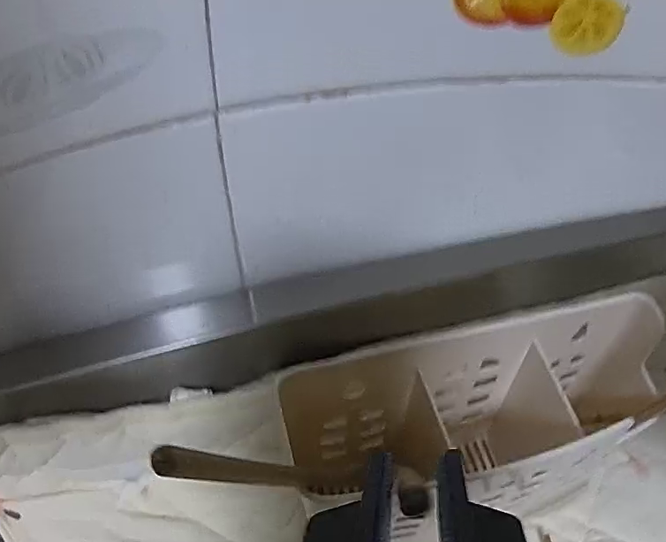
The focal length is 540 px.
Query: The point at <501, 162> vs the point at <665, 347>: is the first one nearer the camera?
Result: yes
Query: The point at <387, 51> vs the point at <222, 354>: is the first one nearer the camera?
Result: yes
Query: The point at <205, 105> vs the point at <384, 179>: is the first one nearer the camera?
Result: yes
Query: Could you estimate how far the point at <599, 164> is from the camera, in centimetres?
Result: 30.4 cm
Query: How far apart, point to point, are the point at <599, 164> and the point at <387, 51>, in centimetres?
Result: 16.6 cm
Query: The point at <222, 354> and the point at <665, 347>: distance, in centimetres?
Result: 34.8 cm
